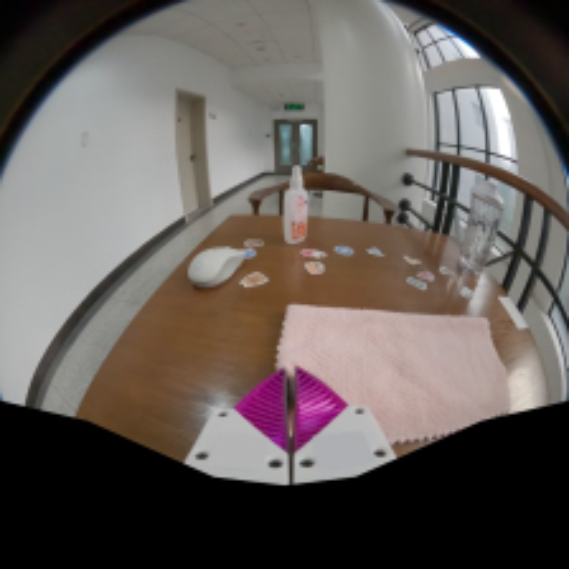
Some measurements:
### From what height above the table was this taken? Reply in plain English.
It's 18.6 centimetres up.

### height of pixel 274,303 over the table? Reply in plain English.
It's 0.0 centimetres up.

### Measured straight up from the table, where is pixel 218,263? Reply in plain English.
Its height is 3.2 centimetres.

